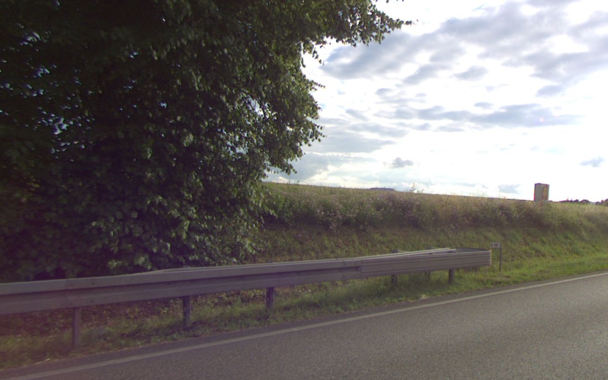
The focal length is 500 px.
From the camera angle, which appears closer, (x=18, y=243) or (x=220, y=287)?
(x=220, y=287)

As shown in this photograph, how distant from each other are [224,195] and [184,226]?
1299mm

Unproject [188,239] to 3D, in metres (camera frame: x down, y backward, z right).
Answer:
(0.85, -8.90, -2.02)

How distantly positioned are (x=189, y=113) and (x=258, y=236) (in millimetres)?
2555

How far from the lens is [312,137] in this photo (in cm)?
1066

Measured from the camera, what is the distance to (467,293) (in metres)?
8.58

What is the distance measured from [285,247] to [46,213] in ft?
17.7

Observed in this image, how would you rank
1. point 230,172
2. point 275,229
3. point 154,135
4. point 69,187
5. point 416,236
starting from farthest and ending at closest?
point 416,236, point 275,229, point 230,172, point 154,135, point 69,187

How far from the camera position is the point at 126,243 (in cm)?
820

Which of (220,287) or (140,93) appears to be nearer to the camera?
(220,287)

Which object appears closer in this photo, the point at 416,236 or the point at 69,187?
the point at 69,187

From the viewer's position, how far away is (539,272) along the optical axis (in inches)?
452

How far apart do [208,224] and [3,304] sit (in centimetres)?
441

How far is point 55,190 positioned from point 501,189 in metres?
17.6

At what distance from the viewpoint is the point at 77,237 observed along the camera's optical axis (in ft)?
26.6

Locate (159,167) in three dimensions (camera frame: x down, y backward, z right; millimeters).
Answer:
(-351, -8302, -2351)

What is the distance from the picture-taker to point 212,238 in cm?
914

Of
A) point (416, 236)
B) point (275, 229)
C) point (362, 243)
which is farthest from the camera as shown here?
point (416, 236)

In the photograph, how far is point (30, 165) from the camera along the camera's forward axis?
7581mm

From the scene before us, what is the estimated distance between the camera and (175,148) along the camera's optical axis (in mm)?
8370

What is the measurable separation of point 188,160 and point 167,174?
70 cm

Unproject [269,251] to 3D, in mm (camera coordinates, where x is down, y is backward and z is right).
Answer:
(1363, -11373, -769)

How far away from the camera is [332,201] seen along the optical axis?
13.7 metres
